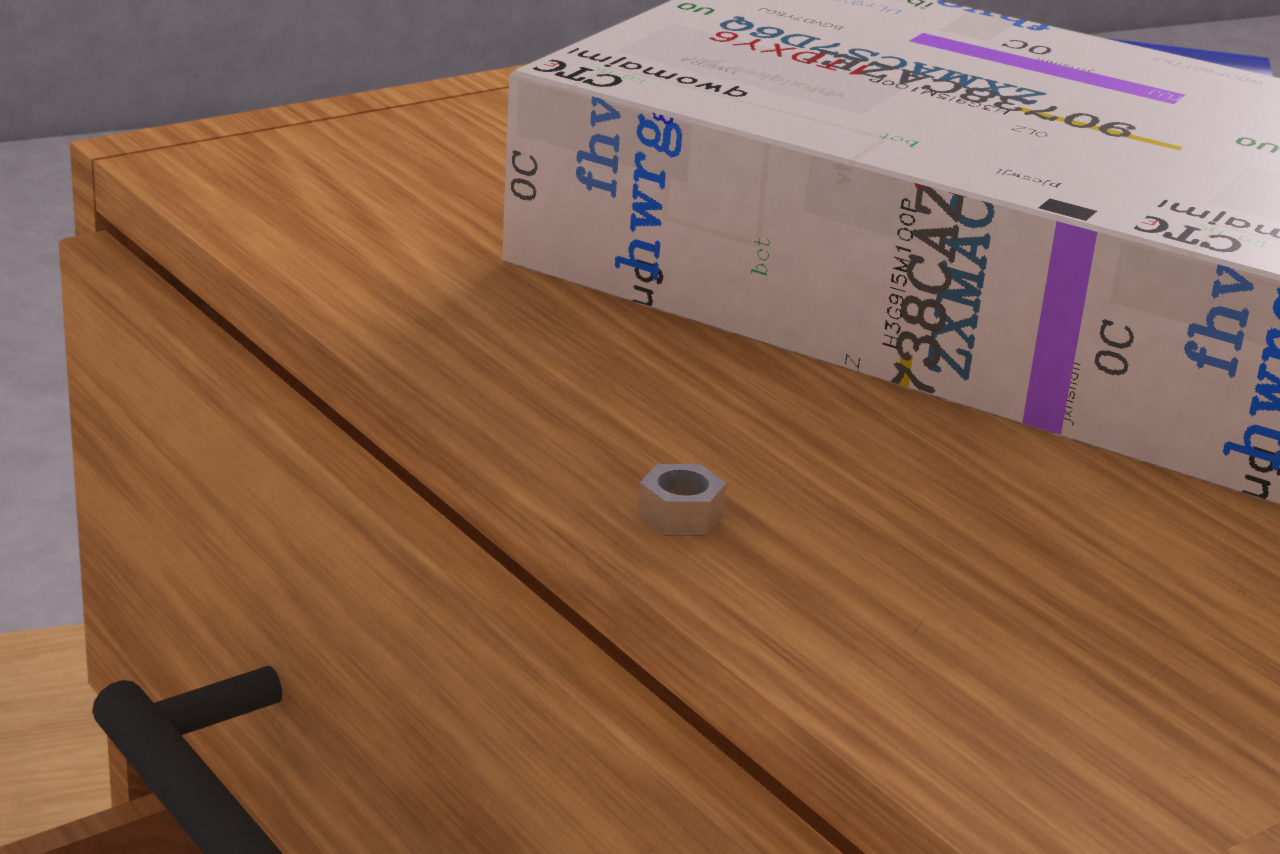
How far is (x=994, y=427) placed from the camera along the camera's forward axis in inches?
15.95

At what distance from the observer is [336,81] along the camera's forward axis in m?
4.155

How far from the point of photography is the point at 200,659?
1.567 feet

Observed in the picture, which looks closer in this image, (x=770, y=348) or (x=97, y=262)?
(x=770, y=348)

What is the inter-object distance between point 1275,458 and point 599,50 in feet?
0.535

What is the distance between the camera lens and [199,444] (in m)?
0.449

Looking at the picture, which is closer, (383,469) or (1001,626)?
(1001,626)

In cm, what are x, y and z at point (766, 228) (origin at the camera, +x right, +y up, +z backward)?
(2.5, 3.9, -41.9)

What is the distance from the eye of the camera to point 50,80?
12.810 ft

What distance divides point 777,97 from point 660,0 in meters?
4.039

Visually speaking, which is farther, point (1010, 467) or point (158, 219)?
point (158, 219)

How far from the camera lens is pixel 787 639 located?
337mm

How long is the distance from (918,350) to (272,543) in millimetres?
133

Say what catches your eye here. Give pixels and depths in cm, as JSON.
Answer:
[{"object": "nut", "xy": [681, 499], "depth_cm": 36.0}]

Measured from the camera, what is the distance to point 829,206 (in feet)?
1.344

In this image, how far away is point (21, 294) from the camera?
3365 mm

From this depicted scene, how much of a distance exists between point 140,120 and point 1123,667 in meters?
3.862

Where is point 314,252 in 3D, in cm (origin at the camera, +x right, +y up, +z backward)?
(-6.9, 3.7, -45.5)
